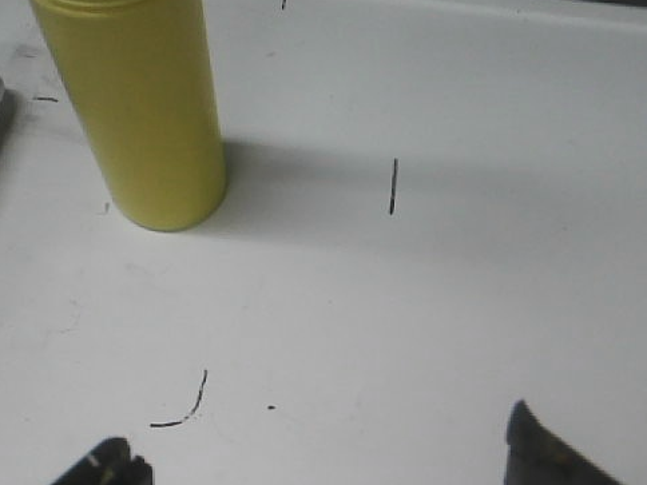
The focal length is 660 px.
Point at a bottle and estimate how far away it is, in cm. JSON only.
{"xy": [130, 55], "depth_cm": 24.2}
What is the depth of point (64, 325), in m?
0.327
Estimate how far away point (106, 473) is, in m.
0.097
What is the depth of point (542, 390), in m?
0.319
